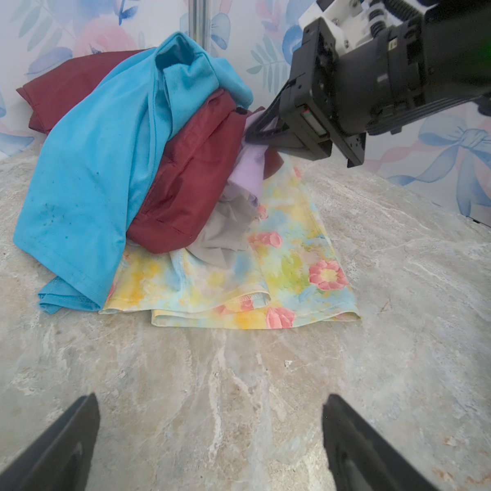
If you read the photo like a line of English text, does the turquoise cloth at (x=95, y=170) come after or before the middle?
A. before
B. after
A
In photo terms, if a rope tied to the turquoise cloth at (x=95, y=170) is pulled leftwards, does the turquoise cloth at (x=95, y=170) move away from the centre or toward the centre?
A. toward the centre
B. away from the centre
B
